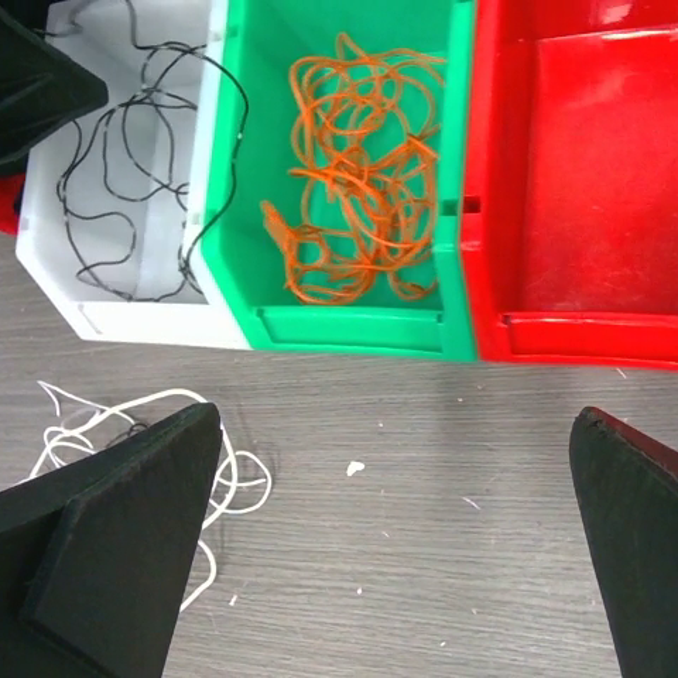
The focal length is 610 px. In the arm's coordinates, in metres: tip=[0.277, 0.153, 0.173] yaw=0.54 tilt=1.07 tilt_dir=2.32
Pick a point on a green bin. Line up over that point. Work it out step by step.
Green bin: at (283, 31)
Going straight down, the gripper lands at: (516, 431)
Gap right in the picture ≈ -0.094 m
Gap up in the picture ≈ 0.194 m
Picture right, in the arm's axes = (cos(yaw), sin(yaw)) = (cos(0.54), sin(0.54)) = (0.858, 0.514)
Picture up, in the arm's axes = (-sin(yaw), cos(yaw)) = (-0.514, 0.858)
Move = gap right × picture right + gap up × picture up = -0.094 × (0.858, 0.514) + 0.194 × (-0.514, 0.858) = (-0.180, 0.118) m
New position = tip + move = (0.277, 0.153) + (-0.180, 0.118) = (0.097, 0.271) m
Distance to move = √((-0.180)² + 0.118²) = 0.215 m
Lined up before moving (within 0.02 m)? 0.215 ≥ 0.02, so no
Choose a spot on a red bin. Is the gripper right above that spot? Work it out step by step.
Red bin: at (649, 180)
Going straight down, the gripper lands at: (516, 431)
Gap right in the picture ≈ 0.068 m
Gap up in the picture ≈ 0.115 m
Picture right, in the arm's axes = (cos(yaw), sin(yaw)) = (cos(0.54), sin(0.54)) = (0.858, 0.514)
Picture up, in the arm's axes = (-sin(yaw), cos(yaw)) = (-0.514, 0.858)
Move = gap right × picture right + gap up × picture up = 0.068 × (0.858, 0.514) + 0.115 × (-0.514, 0.858) = (-0.001, 0.134) m
New position = tip + move = (0.277, 0.153) + (-0.001, 0.134) = (0.276, 0.287) m
Distance to move = √((-0.001)² + 0.134²) = 0.134 m
Lined up (within 0.02 m)? 0.134 ≥ 0.02, so no
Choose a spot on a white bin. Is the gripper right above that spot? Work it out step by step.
White bin: at (187, 321)
Going straight down, the gripper lands at: (516, 431)
Gap right in the picture ≈ -0.163 m
Gap up in the picture ≈ 0.059 m
Picture right, in the arm's axes = (cos(yaw), sin(yaw)) = (cos(0.54), sin(0.54)) = (0.858, 0.514)
Picture up, in the arm's axes = (-sin(yaw), cos(yaw)) = (-0.514, 0.858)
Move = gap right × picture right + gap up × picture up = -0.163 × (0.858, 0.514) + 0.059 × (-0.514, 0.858) = (-0.170, -0.033) m
New position = tip + move = (0.277, 0.153) + (-0.170, -0.033) = (0.107, 0.120) m
Distance to move = √((-0.170)² + (-0.033)²) = 0.173 m
Lined up (within 0.02 m)? 0.173 ≥ 0.02, so no
